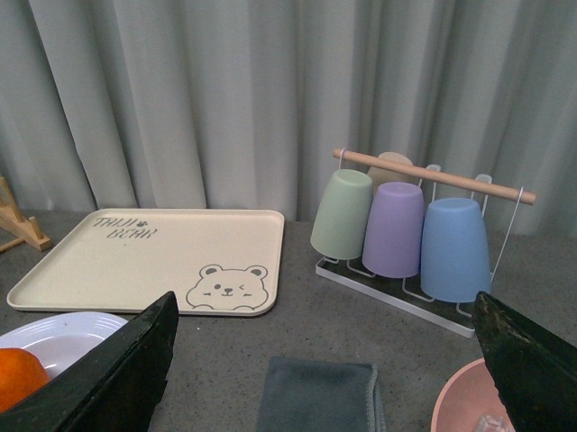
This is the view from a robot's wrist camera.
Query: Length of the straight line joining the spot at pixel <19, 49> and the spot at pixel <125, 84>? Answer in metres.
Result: Approx. 0.161 metres.
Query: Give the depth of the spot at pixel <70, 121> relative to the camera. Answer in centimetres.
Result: Approx. 60.7 centimetres.
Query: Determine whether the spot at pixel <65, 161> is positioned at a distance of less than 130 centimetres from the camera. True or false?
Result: True.
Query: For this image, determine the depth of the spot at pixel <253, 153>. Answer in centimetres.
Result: Approx. 62.4 centimetres.
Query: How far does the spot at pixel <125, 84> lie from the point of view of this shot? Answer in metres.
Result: Approx. 0.591 metres.
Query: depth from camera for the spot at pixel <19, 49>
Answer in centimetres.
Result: Approx. 55.8 centimetres.
